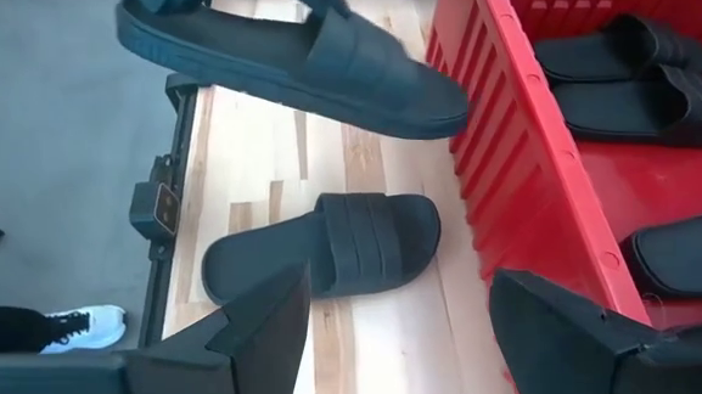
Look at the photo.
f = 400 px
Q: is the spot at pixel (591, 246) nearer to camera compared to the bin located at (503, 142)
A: Yes
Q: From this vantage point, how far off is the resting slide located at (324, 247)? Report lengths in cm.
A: I'd say 38.1 cm.
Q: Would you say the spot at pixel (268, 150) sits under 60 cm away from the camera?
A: Yes
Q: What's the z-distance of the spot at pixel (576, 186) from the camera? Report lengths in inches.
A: About 8.5 in from the camera.
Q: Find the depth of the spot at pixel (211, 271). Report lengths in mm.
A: The depth is 372 mm.
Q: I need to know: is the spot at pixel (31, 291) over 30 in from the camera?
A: Yes
